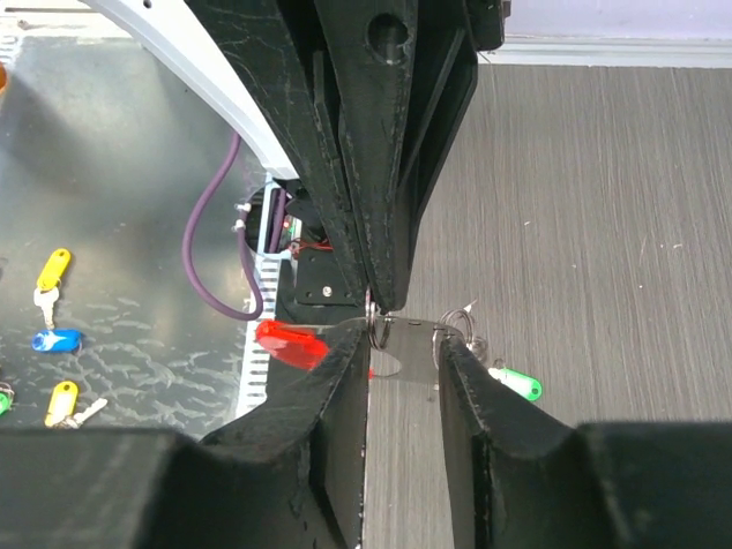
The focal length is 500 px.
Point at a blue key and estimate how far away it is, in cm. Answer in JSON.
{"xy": [62, 339], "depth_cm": 50.4}
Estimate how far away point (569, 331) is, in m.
0.52
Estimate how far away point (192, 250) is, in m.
0.55
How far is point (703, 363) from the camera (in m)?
0.51
